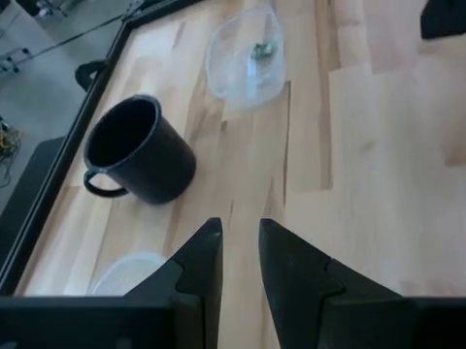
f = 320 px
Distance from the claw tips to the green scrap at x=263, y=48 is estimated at 37.7 cm.
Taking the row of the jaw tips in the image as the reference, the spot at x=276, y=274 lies below it.
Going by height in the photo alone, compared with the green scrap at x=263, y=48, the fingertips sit lower.
